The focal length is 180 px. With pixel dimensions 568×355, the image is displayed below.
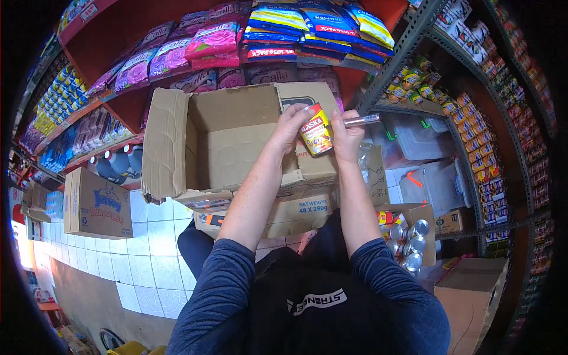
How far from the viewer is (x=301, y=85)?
1.594 ft

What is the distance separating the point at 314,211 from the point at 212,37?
1.870 ft

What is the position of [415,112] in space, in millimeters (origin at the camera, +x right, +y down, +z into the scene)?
(589, -302, 634)

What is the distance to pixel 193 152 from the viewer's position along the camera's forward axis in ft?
1.769

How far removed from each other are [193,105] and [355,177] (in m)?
0.497

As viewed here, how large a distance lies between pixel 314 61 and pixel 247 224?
1.458 feet

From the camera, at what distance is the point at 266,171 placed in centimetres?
33.6

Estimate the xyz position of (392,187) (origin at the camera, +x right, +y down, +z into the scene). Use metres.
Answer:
(0.731, 0.059, 1.098)

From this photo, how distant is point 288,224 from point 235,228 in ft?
0.995

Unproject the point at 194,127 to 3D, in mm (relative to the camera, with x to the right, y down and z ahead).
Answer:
(-322, -178, 555)

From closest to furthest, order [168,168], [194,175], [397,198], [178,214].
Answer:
[168,168] < [194,175] < [178,214] < [397,198]

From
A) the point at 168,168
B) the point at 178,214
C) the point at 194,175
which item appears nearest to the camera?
the point at 168,168

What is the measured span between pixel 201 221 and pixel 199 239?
0.077 metres

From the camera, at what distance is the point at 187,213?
90.2cm

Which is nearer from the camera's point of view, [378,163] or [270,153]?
[270,153]

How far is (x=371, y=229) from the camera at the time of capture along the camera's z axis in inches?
12.87

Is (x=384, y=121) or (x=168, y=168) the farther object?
(x=384, y=121)

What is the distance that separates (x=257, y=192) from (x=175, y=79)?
30.94 inches

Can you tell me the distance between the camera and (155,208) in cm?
84.2

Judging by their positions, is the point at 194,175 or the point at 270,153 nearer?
the point at 270,153

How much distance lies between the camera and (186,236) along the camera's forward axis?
18.27 inches

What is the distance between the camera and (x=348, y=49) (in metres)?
0.332

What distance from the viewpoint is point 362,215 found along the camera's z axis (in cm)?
33.1
